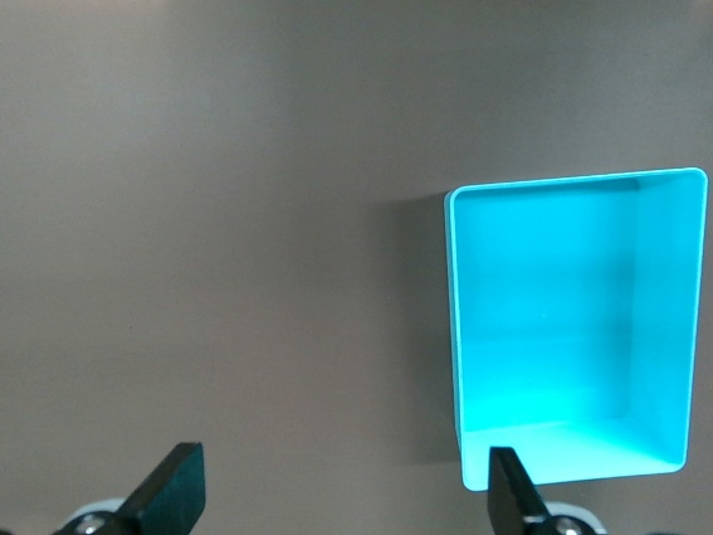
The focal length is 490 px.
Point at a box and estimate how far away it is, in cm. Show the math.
Location: (663, 317)
Endpoints: (574, 178), (591, 478)
Size in pixels = √((591 - 574)² + (478 - 178)²) = 300 px
True size ≈ 30.2 cm
Depth = focal length × true size / size in pixels = 490 × 30.2 / 300 = 49.3 cm
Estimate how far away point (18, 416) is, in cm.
52.8
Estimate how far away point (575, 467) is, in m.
0.491
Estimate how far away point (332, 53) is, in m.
0.452
